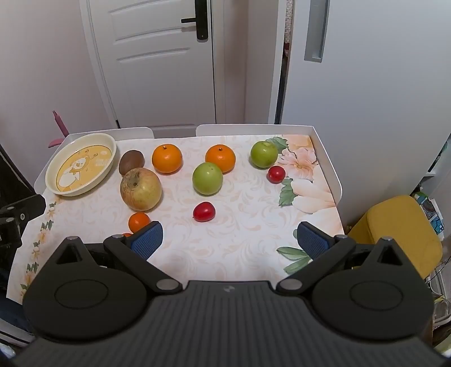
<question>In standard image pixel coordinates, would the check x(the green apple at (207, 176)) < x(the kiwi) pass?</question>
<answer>no</answer>
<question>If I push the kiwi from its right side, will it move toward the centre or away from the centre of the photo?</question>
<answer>away from the centre</answer>
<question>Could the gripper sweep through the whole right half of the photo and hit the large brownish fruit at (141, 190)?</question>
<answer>no</answer>
